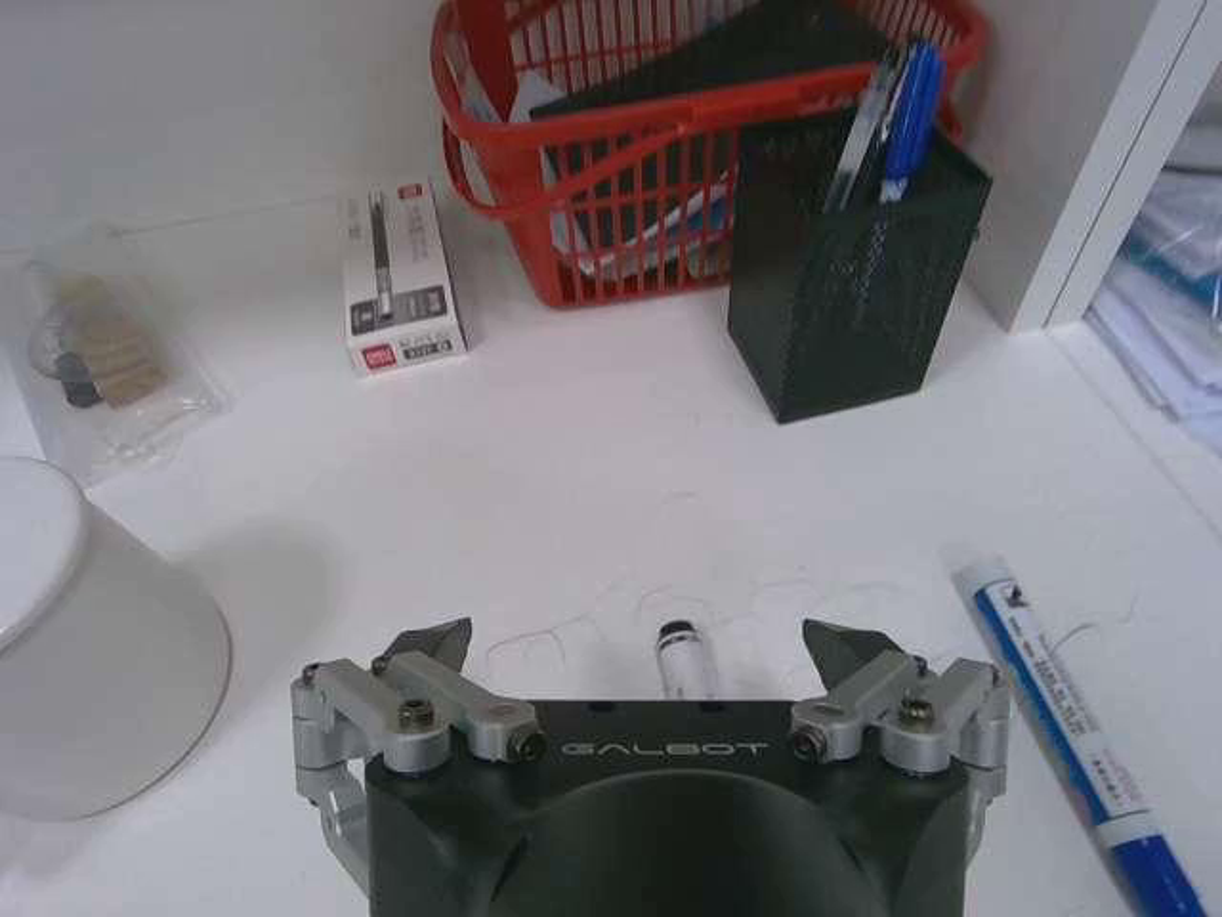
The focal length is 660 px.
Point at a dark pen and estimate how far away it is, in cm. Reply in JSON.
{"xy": [680, 661], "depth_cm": 24.2}
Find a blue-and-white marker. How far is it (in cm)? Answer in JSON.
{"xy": [1070, 734], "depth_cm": 20.4}
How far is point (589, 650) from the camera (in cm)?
25.2
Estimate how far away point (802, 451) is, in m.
0.295
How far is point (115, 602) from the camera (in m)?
0.221
